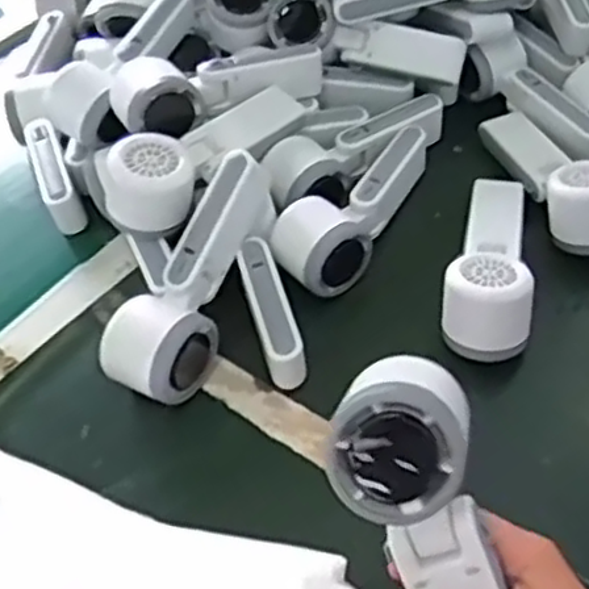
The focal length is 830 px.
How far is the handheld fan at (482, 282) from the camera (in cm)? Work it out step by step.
Edges: (500, 180), (484, 363)
Physical size ≈ 13.1 cm
Size in pixels = sqrt((500 - 484)^2 + (363 - 180)^2) = 184 px
Distance from the camera = focal length * physical size / size in pixels = 830 * 13.1 / 184 = 59.1 cm
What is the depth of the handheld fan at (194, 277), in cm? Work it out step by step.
Edges: (263, 169), (113, 381)
Physical size ≈ 17.6 cm
Size in pixels = sqrt((263 - 113)^2 + (381 - 169)^2) = 260 px
Distance from the camera = focal length * physical size / size in pixels = 830 * 17.6 / 260 = 56.2 cm
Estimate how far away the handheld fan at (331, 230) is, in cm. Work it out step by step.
Edges: (288, 274), (427, 136)
Physical size ≈ 14.9 cm
Size in pixels = sqrt((427 - 288)^2 + (274 - 136)^2) = 196 px
Distance from the camera = focal length * physical size / size in pixels = 830 * 14.9 / 196 = 63.1 cm
